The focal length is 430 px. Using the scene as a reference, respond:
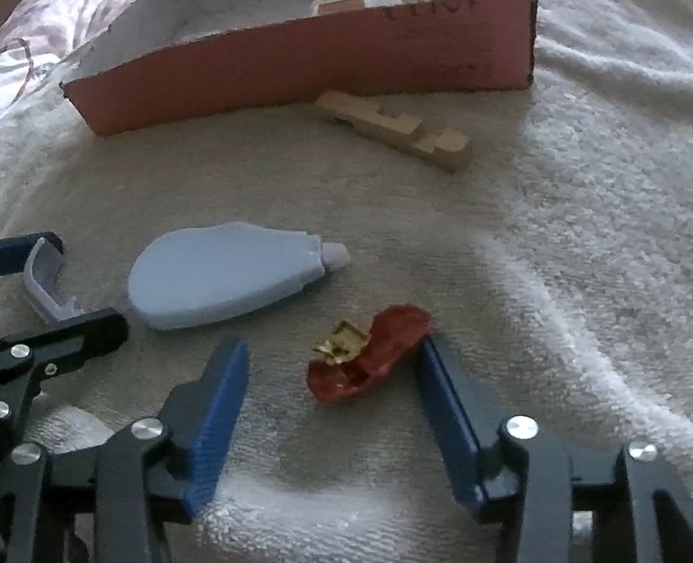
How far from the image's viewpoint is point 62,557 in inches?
2.10

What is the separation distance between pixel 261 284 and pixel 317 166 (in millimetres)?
66

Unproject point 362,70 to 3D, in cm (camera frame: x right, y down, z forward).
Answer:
(0.8, -9.7, 17.9)

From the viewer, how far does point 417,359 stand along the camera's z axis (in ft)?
0.390

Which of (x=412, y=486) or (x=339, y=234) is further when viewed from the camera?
(x=339, y=234)

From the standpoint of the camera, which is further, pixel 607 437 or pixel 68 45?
pixel 68 45

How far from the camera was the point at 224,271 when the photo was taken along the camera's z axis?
0.141 metres

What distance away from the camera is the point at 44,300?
14.8cm

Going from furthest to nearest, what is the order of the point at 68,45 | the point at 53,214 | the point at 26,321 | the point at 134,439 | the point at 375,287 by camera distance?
the point at 68,45, the point at 53,214, the point at 26,321, the point at 375,287, the point at 134,439

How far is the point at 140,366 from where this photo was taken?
0.473 ft

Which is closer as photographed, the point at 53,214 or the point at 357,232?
the point at 357,232

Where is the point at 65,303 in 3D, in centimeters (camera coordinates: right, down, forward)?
(-13.3, 1.4, 17.1)

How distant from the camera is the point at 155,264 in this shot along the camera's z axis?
0.150m

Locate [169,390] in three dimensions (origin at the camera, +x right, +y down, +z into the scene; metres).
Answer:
(-0.061, 0.039, 0.136)

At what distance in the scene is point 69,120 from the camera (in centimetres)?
27.8

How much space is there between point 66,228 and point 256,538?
0.649ft

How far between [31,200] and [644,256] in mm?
340

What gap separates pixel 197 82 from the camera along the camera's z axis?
7.75 inches

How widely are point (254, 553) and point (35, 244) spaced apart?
0.177 meters

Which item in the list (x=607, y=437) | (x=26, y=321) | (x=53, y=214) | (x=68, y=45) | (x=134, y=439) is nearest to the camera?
(x=134, y=439)

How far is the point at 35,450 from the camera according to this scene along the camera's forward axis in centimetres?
6.4

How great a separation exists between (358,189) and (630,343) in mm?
114

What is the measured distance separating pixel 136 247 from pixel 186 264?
0.050m
